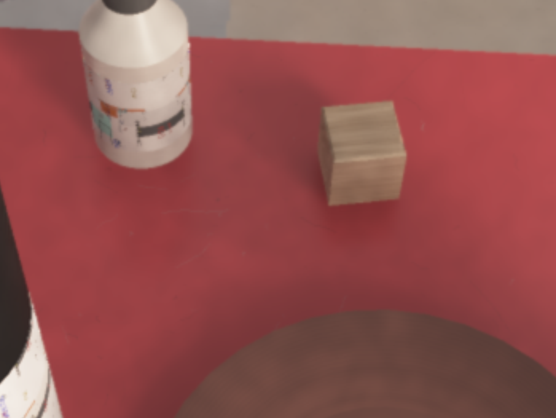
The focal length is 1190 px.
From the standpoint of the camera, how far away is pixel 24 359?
0.446 metres

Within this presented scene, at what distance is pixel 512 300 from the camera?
0.647m

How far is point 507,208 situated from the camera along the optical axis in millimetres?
685

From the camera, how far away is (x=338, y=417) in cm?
59.7

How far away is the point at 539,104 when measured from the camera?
2.407ft

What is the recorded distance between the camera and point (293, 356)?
606mm

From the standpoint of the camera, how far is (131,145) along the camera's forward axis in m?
0.679
